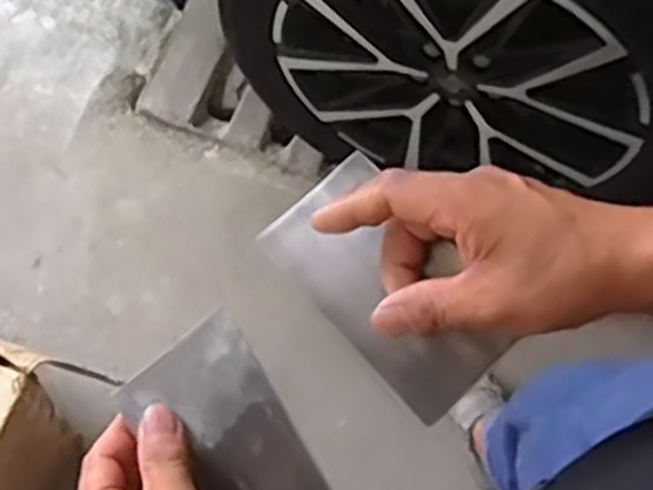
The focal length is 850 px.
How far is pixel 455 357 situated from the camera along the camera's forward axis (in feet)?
1.38

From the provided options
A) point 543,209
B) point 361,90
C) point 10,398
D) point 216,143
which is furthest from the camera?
point 216,143

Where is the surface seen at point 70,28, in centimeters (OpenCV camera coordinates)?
(-48.5, -40.6, 163.7)

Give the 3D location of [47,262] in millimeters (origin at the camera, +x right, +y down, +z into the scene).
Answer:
(-483, 30, 1450)

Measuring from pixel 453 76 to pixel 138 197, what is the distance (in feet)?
2.00

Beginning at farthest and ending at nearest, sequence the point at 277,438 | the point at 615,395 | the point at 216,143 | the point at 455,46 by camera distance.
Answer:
the point at 216,143, the point at 455,46, the point at 615,395, the point at 277,438

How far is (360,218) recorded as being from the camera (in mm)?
400

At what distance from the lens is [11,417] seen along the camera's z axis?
1.00 m

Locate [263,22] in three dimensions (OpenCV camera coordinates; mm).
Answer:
(-90, -307, 1231)

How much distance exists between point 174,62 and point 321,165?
0.34 meters

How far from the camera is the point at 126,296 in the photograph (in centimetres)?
145.9

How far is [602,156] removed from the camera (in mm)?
1227

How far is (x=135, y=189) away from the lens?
1528 millimetres

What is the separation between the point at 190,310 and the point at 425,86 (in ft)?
1.77

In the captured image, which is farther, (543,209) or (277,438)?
(277,438)

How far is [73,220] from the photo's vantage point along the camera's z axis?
1489 millimetres

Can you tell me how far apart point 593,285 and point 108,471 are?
23.7 cm

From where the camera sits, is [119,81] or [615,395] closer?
[615,395]

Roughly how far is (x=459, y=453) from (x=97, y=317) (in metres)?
0.64

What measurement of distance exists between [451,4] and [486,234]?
0.85m

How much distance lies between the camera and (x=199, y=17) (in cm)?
161.3

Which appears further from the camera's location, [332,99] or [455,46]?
[332,99]

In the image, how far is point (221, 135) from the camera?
156.2 centimetres
